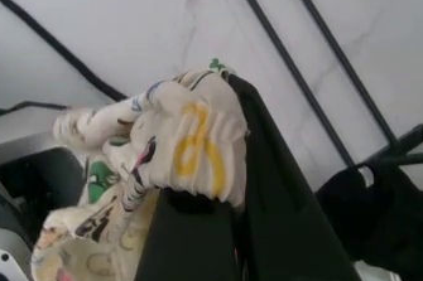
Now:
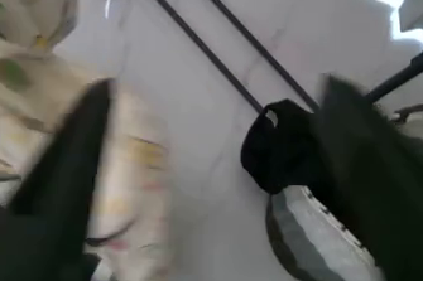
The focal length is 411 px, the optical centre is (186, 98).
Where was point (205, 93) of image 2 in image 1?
[269, 96]
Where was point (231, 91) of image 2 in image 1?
[298, 97]
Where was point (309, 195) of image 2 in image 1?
out of view
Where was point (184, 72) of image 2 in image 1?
[251, 67]
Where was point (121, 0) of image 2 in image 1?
out of view
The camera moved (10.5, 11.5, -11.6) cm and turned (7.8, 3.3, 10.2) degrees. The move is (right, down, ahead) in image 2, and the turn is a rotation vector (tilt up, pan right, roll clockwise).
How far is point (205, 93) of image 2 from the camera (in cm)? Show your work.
Same point in image 1: (269, 96)
Lens distortion: small
Corrected for the turn = (269, 96) rotated by (-7.8, -3.3, -10.2) degrees = (248, 139)
Parallax in y = 139 − 93 = 46 px
Pixels from centre = 139 − 98 = 41 px
Depth = (focal length × move down − pixels from centre × move ahead) ÷ parallax = (411 × 11.5 − 41 × (-11.6)) ÷ 46 = (4726.5 − (-475.6)) ÷ 46 = 5202.1 ÷ 46 = 113.1 cm
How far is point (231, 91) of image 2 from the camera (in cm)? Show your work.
Same point in image 1: (298, 97)
Lens distortion: small
Corrected for the turn = (298, 97) rotated by (-7.8, -3.3, -10.2) degrees = (277, 135)
Parallax in x = 277 − 231 = 46 px
Pixels from centre = 277 − 186 = 91 px
Depth = (focal length × move right − pixels from centre × move ahead) ÷ parallax = (411 × 10.5 − 91 × (-11.6)) ÷ 46 = (4315.5 − (-1055.6)) ÷ 46 = 5371.1 ÷ 46 = 116.8 cm
